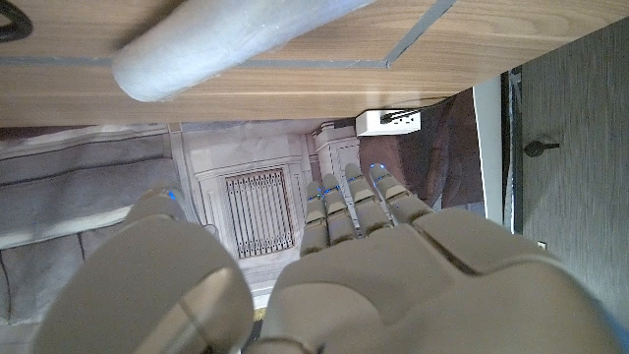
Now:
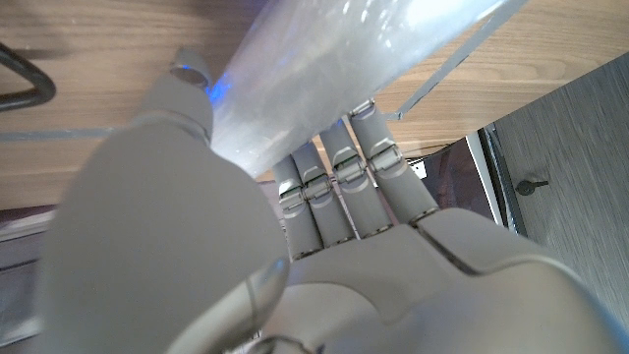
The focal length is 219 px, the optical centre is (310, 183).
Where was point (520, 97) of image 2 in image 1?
[520, 53]
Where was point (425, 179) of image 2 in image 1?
[418, 131]
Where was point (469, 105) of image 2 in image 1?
[463, 58]
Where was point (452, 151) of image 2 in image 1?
[455, 103]
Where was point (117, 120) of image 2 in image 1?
[100, 51]
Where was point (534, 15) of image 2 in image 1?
out of view
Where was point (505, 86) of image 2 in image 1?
[501, 40]
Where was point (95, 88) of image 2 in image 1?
[72, 18]
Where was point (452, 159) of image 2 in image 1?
[454, 112]
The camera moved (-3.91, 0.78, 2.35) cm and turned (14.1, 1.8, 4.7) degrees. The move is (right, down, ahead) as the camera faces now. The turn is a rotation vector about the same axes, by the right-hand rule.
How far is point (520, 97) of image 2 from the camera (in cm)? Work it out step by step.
In image 1: (520, 53)
Lens distortion: small, but non-square pixels can throw off triangulation
Estimated depth ≈ 31.5 cm
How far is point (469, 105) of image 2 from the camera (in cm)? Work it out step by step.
In image 1: (463, 58)
Lens distortion: small, but non-square pixels can throw off triangulation
Estimated depth ≈ 31.3 cm
